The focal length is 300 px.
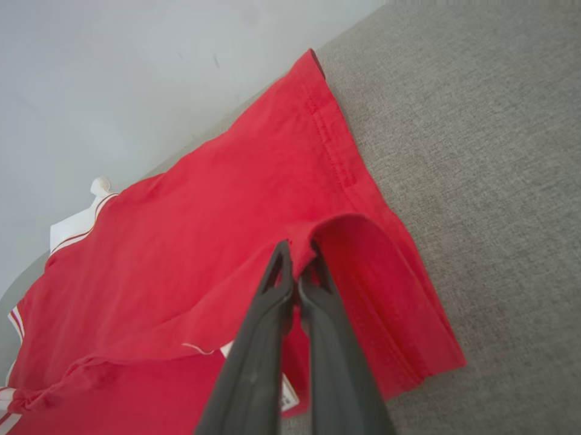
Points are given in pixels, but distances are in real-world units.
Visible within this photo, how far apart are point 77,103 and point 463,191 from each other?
19.94 inches

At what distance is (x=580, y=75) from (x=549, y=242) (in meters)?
0.085

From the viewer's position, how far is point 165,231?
0.225 metres

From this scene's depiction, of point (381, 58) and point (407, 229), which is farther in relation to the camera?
point (381, 58)

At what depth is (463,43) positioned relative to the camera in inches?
6.45

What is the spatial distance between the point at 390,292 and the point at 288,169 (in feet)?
0.298

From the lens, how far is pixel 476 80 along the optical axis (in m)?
0.147

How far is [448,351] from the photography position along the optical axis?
10.0 cm

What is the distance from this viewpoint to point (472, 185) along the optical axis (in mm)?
123

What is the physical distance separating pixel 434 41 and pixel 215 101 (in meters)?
0.346

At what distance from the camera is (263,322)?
0.070 m

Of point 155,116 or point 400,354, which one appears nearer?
point 400,354

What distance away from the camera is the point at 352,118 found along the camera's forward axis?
179 millimetres

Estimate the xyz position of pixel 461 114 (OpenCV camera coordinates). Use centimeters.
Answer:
(8.5, -5.1, 14.2)

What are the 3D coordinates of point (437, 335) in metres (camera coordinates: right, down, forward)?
(0.052, 0.042, 0.102)

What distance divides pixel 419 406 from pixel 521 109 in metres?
0.134

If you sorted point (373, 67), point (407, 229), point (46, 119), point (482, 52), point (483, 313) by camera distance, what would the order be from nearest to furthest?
1. point (483, 313)
2. point (407, 229)
3. point (482, 52)
4. point (373, 67)
5. point (46, 119)

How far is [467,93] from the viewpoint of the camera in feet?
0.478

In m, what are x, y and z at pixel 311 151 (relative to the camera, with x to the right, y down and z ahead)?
(0.012, -0.038, 0.170)

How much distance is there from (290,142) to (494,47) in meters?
0.124

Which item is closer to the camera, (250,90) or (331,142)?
(331,142)

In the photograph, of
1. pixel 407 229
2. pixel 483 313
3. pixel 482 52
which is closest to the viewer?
pixel 483 313

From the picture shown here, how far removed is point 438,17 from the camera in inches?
7.40
